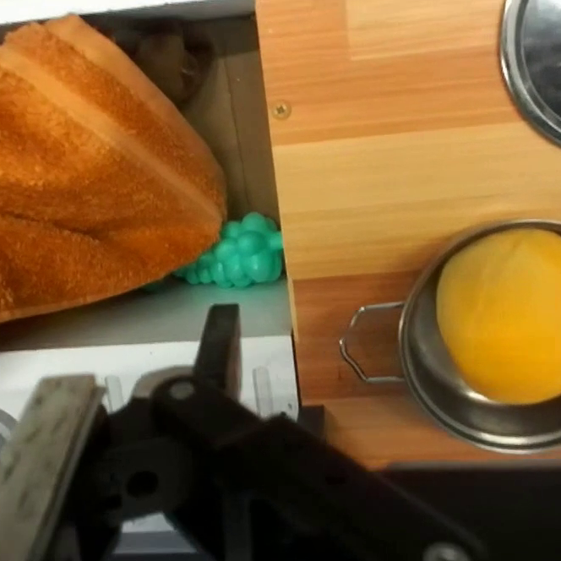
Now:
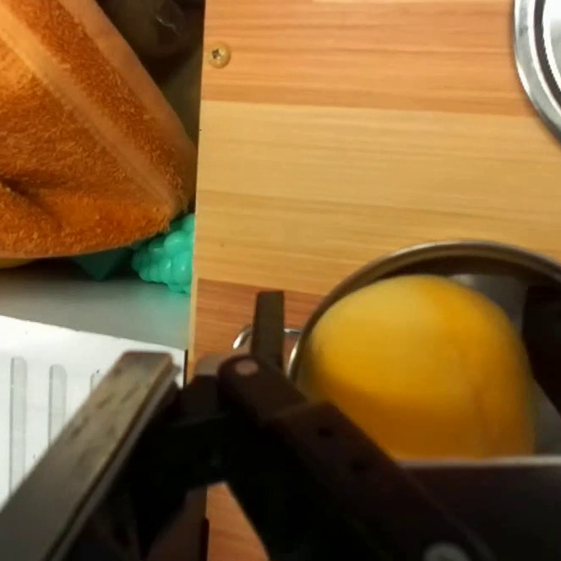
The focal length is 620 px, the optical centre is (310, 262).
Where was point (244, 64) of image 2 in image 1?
[302, 114]
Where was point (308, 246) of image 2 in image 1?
[375, 239]
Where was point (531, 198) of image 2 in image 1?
[530, 176]
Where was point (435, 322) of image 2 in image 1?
[517, 281]
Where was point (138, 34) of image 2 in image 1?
[164, 85]
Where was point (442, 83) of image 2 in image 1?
[456, 106]
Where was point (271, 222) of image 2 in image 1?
[343, 227]
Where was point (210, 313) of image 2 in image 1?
[305, 303]
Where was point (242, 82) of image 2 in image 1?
[303, 128]
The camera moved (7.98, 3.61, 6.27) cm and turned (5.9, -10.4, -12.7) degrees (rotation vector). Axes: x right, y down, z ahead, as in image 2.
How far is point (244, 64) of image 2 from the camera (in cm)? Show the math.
Match in image 1: (302, 114)
Lens distortion: small
With the camera's turn undone = (302, 114) rotated by (-5.9, 10.4, 12.7) degrees = (440, 192)
Disparity in x = 440 - 244 = 196 px
Pixels from centre = 440 - 310 = 130 px
Depth = (focal length * move right - pixels from centre * move ahead) / disparity = (620 * 7.98 - 130 * 6.27) / 196 = (4947.6 - 815.1) / 196 = 4132.5 / 196 = 21.1 cm
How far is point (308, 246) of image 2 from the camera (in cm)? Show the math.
Match in image 1: (375, 239)
Lens distortion: small
With the camera's turn undone = (375, 239) rotated by (-5.9, 10.4, 12.7) degrees = (488, 331)
Disparity in x = 488 - 308 = 180 px
Pixels from centre = 488 - 310 = 178 px
Depth = (focal length * move right - pixels from centre * move ahead) / disparity = (620 * 7.98 - 178 * 6.27) / 180 = (4947.6 - 1116.06) / 180 = 3831.54 / 180 = 21.3 cm
